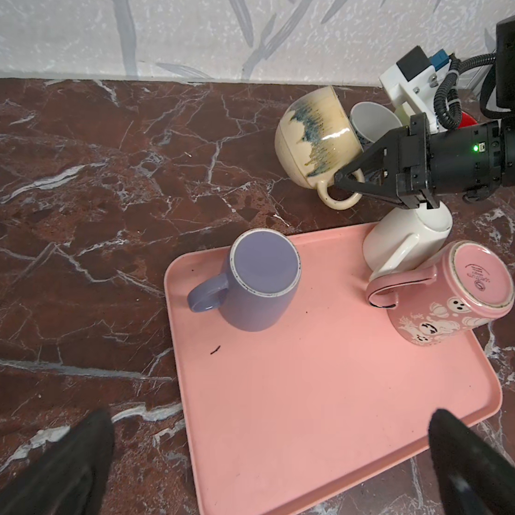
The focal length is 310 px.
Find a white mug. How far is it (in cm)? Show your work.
Pixel: (404, 239)
Opposite edges: (363, 250), (451, 226)
Apparent size = √((451 - 363)² + (250 - 226)²) = 91 px
Real size ≈ 11.2 cm
Distance = focal length · real size / apparent size = 310 · 11.2 / 91 = 38.2 cm
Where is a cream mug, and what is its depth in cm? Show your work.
Pixel: (315, 141)
Opposite edges: (286, 172), (356, 137)
Apparent size = √((356 - 286)² + (172 - 137)²) = 78 px
Real size ≈ 8.6 cm
Distance = focal length · real size / apparent size = 310 · 8.6 / 78 = 34.2 cm
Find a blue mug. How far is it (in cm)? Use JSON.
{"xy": [253, 288], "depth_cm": 29.7}
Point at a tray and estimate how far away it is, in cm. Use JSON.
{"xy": [312, 400], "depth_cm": 34.6}
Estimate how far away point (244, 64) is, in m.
0.59
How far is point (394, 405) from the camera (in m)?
0.36
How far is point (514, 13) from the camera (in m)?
0.67
